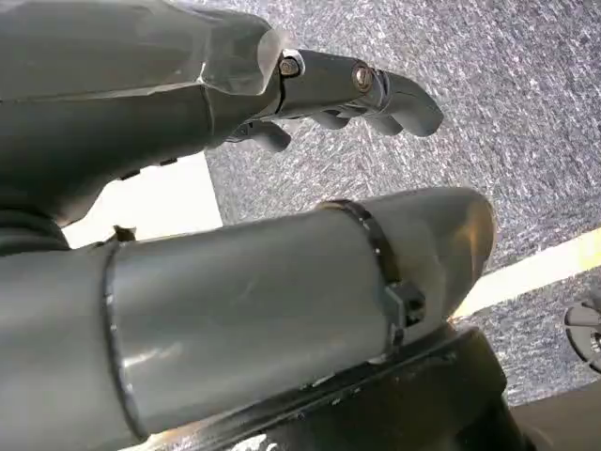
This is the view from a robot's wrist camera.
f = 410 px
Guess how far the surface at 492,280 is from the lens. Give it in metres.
0.611 m.
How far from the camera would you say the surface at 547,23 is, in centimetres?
53.8 cm.
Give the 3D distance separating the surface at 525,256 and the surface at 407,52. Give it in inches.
16.4 in.
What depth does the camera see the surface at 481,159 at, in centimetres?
62.4 cm.
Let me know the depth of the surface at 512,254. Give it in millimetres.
587 mm.
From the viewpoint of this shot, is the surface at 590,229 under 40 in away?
Yes.
